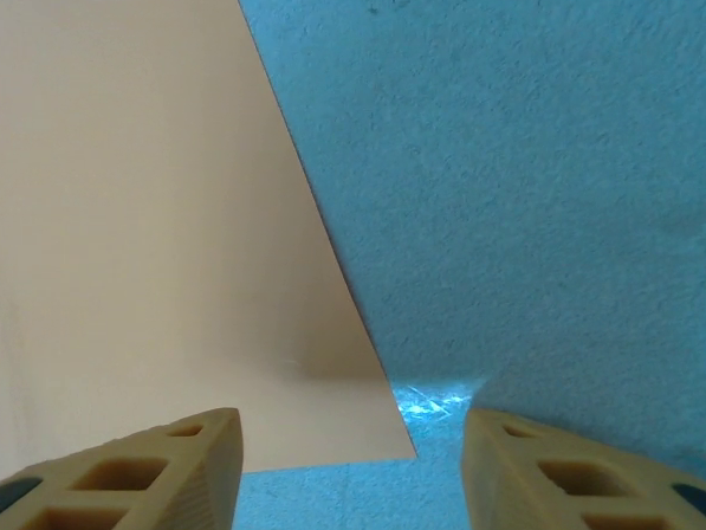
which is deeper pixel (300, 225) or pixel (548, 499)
pixel (300, 225)
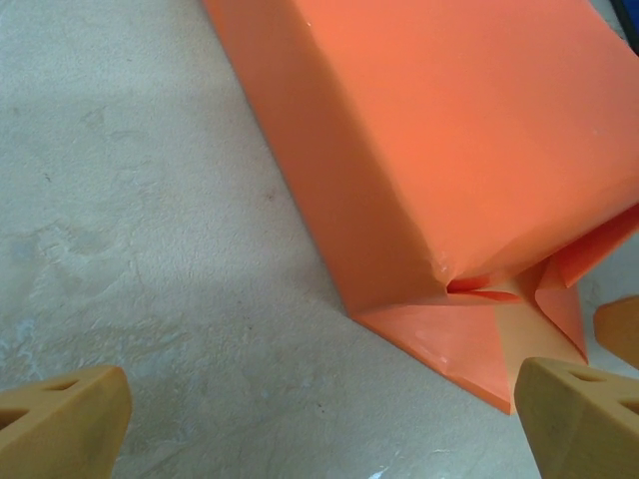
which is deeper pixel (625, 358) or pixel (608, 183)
pixel (625, 358)
